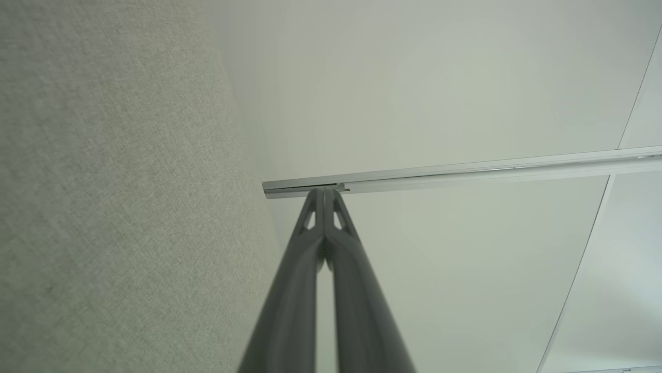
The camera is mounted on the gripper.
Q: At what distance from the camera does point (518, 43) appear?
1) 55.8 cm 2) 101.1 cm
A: 1
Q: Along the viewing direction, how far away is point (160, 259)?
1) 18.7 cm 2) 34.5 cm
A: 1
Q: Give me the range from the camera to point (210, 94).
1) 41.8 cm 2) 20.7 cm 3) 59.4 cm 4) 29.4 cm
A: 4
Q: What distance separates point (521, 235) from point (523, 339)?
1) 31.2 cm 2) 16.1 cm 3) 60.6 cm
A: 3
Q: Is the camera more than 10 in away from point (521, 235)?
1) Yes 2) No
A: 1
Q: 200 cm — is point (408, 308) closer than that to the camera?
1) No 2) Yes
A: 2
